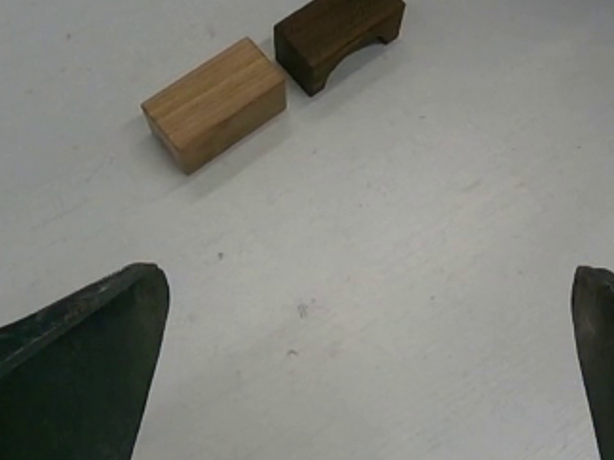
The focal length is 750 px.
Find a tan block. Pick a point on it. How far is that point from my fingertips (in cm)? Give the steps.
Where the fingertips would meet: at (365, 283), depth ≈ 14.9 cm
Tan block: at (215, 103), depth ≈ 33.5 cm
Ahead = object depth - fingertip depth = 33.5 - 14.9 = 18.6 cm
Right of the fingertips ≈ -7.4 cm
Down from the fingertips ≈ -6.0 cm
Total distance = √(ahead² + right² + down²) = √(18.6² + (-7.4)² + (-6.0)²) = 20.9 cm
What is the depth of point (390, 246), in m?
0.354
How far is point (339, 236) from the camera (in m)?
0.353
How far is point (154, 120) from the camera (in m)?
0.329
